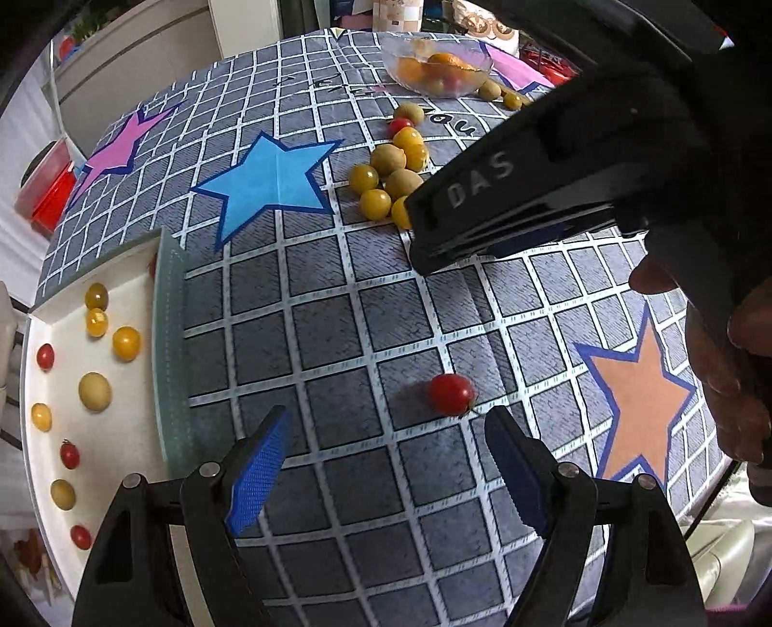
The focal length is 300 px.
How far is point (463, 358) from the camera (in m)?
0.161
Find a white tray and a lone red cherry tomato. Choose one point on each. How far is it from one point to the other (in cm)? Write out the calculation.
White tray: at (140, 410), depth ~ 13.5 cm
Lone red cherry tomato: at (451, 394), depth ~ 13.6 cm
Gap across the image ~ 18.9 cm
Depth gap = 13.6 - 13.5 = 0.1 cm
Total distance = sqrt(gap across the image**2 + depth gap**2) = sqrt(18.9**2 + 0.1**2) = 18.9 cm
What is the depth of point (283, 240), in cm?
17.9
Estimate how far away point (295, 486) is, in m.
0.135
